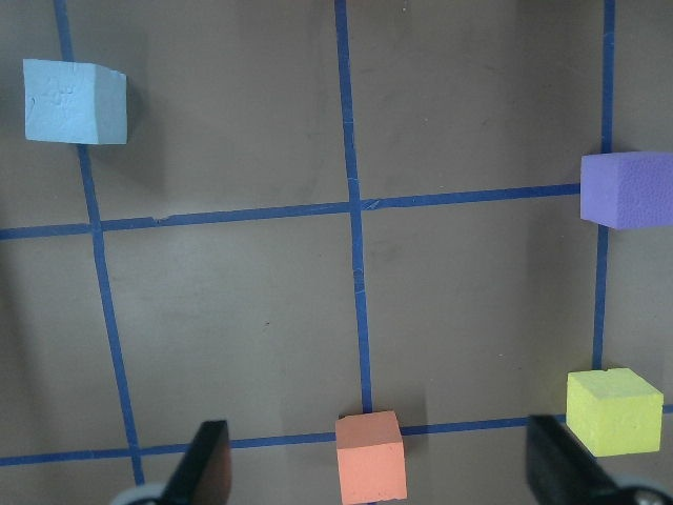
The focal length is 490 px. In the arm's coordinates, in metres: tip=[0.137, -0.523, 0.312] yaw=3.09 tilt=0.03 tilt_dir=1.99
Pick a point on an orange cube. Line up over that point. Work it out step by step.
Orange cube: pixel (370, 449)
Where the gripper would land: (346, 266)
Error right in the picture ~ 0.017 m
Error up in the picture ~ -0.160 m
Picture right, in the arm's axes = (cos(yaw), sin(yaw)) = (cos(3.09), sin(3.09)) = (-0.999, 0.052)
Picture up, in the arm's axes = (-sin(yaw), cos(yaw)) = (-0.052, -0.999)
Move = error right * picture right + error up * picture up = 0.017 * (-0.999, 0.052) + (-0.160) * (-0.052, -0.999) = (-0.009, 0.161) m
Target = tip + move = (0.137, -0.523) + (-0.009, 0.161) = (0.128, -0.362) m
Distance to move = sqrt((-0.009)**2 + 0.161**2) = 0.161 m
Lined up before the move (within 0.02 m)? 0.161 >= 0.02, so no
